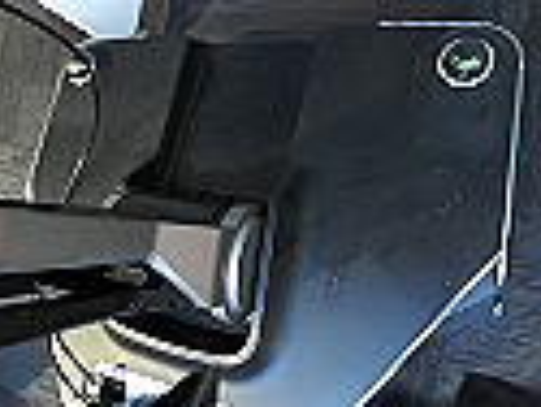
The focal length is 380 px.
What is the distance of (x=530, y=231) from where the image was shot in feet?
1.96

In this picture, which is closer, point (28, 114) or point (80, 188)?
point (80, 188)

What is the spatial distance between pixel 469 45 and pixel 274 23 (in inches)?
19.29

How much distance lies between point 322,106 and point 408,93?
9.8 cm

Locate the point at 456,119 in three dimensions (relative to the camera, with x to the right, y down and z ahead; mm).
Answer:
(197, -89, 397)

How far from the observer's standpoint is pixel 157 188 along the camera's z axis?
52.2cm

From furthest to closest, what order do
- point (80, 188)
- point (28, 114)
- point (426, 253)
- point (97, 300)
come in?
point (28, 114), point (80, 188), point (426, 253), point (97, 300)

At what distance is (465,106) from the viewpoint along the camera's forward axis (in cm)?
39.6

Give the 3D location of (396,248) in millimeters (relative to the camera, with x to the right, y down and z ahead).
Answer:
(131, 47, 391)

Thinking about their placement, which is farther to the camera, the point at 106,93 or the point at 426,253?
the point at 106,93

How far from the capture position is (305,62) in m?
0.52

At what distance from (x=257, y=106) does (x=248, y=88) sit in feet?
0.11

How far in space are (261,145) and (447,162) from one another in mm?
229

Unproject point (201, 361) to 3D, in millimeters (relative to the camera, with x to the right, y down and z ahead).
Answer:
(-77, 177, 421)

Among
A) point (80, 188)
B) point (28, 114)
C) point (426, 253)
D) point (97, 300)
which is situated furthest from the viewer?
point (28, 114)

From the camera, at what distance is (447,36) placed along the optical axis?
417mm

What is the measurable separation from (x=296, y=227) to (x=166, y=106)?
0.26 m

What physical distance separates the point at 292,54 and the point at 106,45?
296 millimetres

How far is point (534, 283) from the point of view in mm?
586

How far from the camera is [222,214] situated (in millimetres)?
385

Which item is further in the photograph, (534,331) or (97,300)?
(534,331)

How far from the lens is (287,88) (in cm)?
51.5

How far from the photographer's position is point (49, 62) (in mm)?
1009
